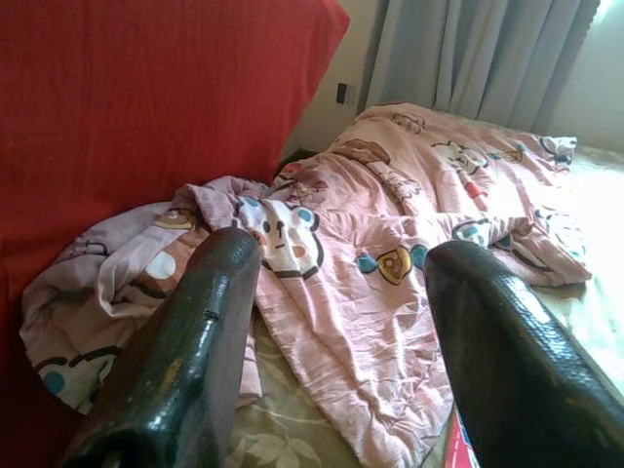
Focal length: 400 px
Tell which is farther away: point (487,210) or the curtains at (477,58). The curtains at (477,58)
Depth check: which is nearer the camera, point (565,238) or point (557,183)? Point (565,238)
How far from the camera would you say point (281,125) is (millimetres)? 848 mm
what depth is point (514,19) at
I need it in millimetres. 1353 mm
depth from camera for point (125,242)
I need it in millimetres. 545 mm
